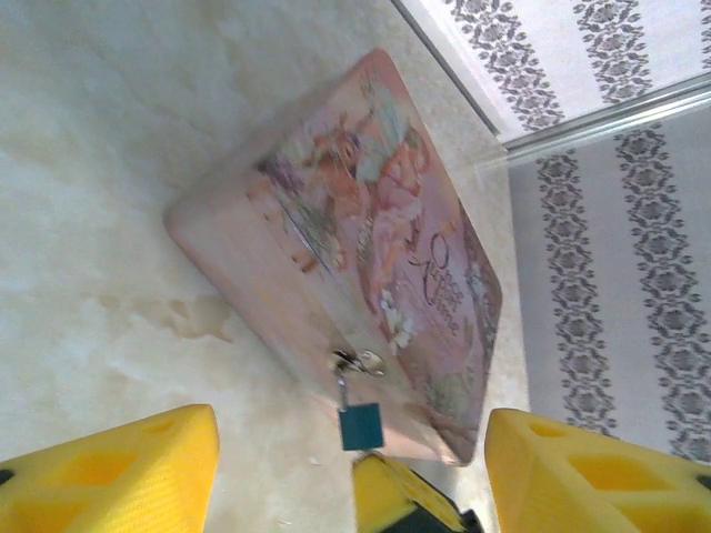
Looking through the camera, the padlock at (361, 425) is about 0.246 m away.
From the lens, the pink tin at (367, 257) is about 0.240 m away.
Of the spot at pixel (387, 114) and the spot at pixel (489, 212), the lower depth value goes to the spot at pixel (387, 114).
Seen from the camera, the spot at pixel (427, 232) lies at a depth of 0.304 m.
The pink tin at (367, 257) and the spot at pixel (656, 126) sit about 0.748 m from each other.
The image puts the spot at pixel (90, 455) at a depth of 0.071 m.
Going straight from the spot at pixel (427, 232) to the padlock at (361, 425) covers 0.136 m.
